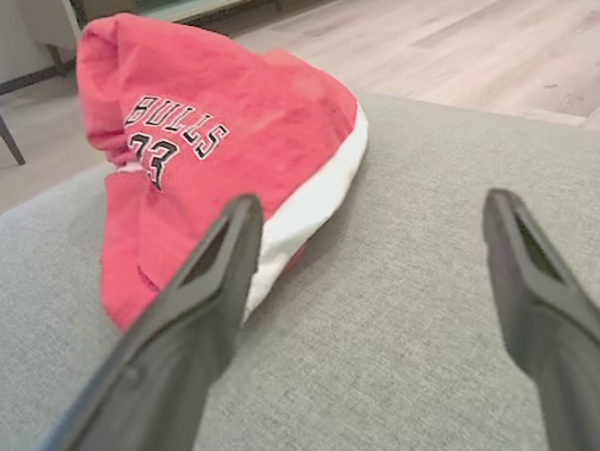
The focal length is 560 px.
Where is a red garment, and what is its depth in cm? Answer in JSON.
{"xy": [214, 120], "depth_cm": 31.3}
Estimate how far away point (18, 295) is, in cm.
32.3
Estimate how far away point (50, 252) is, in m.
0.358
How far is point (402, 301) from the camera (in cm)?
26.0
